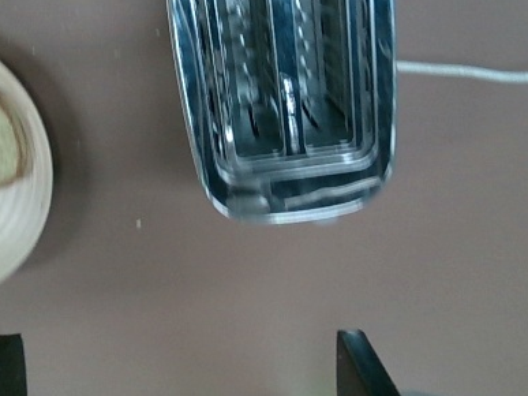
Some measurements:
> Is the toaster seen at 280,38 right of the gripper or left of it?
Right
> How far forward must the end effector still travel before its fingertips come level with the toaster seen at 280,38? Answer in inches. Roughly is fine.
9 in
